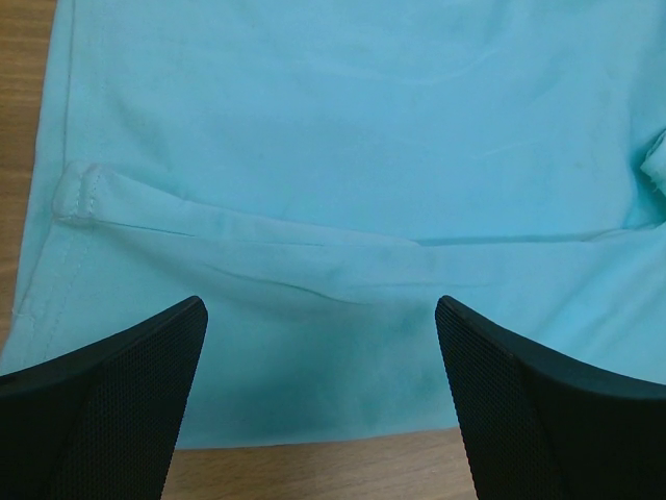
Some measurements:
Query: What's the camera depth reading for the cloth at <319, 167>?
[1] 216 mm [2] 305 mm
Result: 1
